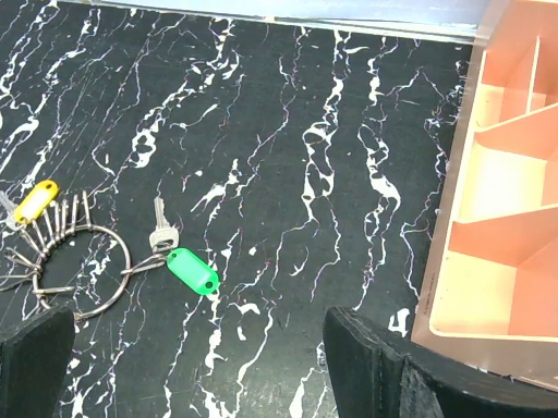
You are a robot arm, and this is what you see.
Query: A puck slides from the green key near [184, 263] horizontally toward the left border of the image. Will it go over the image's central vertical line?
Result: no
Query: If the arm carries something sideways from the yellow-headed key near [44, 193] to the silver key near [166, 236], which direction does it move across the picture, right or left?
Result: right
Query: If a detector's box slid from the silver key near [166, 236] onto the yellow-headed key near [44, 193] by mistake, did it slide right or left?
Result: left
